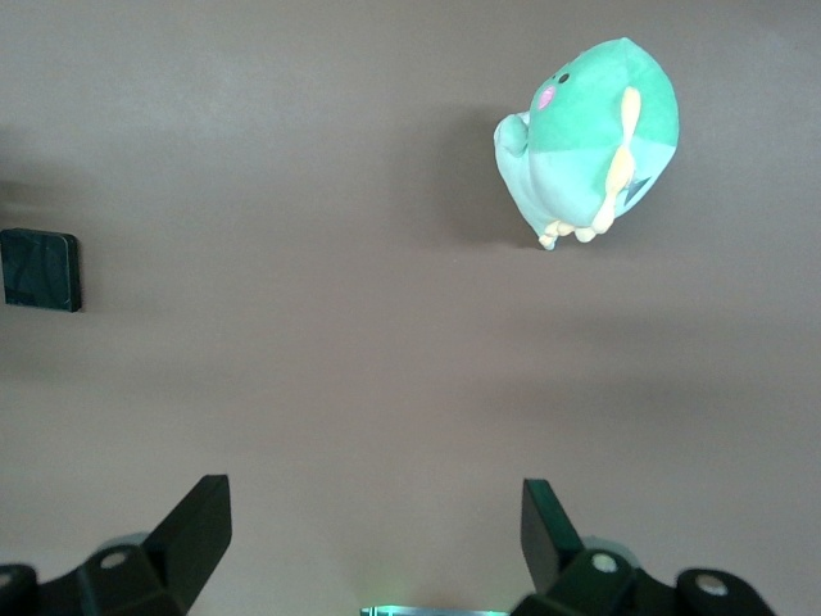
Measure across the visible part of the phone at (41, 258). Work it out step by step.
Actual size ≈ 8.3 cm
Endpoints: (41, 231), (41, 307)
Apparent size = 307 − 231 = 76 px
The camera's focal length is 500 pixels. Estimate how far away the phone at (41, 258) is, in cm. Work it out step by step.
Distance from the camera = focal length × actual size / apparent size = 500 × 8.3 / 76 = 54.6 cm
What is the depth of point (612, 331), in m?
0.545
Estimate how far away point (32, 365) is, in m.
0.570
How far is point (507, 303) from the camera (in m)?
0.540
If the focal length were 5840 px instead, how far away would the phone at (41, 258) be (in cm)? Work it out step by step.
Distance from the camera = focal length × actual size / apparent size = 5840 × 8.3 / 76 = 637.8 cm
